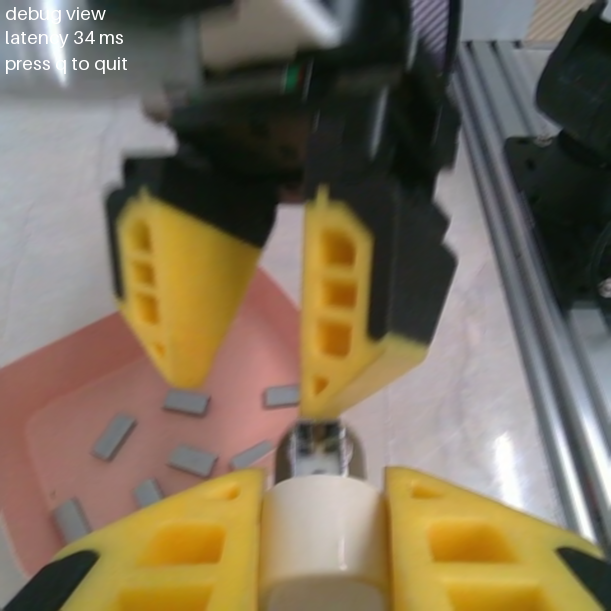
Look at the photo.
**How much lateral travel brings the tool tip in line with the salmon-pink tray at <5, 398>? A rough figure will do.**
Left: 0.18 m.

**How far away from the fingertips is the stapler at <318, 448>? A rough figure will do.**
0.01 m.

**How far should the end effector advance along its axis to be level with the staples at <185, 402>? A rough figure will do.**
0.18 m.

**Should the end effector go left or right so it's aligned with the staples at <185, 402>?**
Left.

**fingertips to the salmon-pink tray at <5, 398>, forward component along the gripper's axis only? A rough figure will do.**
0.17 m.

